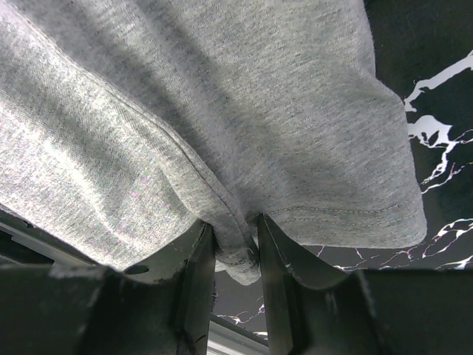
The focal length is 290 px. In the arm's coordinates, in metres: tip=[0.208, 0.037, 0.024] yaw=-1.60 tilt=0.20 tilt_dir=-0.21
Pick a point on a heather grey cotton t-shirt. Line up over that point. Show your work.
Heather grey cotton t-shirt: pixel (155, 116)
Spot straight below the gripper: (236, 218)
Offset right in the image ≈ -0.031 m
Offset up in the image ≈ 0.058 m
Image right, in the arm's axes = (cos(yaw), sin(yaw)) = (cos(-1.60), sin(-1.60)) = (-0.029, -1.000)
Image up, in the arm's axes = (-sin(yaw), cos(yaw)) = (1.000, -0.029)
Move = offset right * image right + offset up * image up = -0.031 * (-0.029, -1.000) + 0.058 * (1.000, -0.029) = (0.059, 0.029) m
Goal = tip + move = (0.208, 0.037) + (0.059, 0.029) = (0.267, 0.066) m
Length of the move = sqrt(0.059^2 + 0.029^2) = 0.066 m
Already lined up (within 0.02 m)? 0.066 >= 0.02, so no
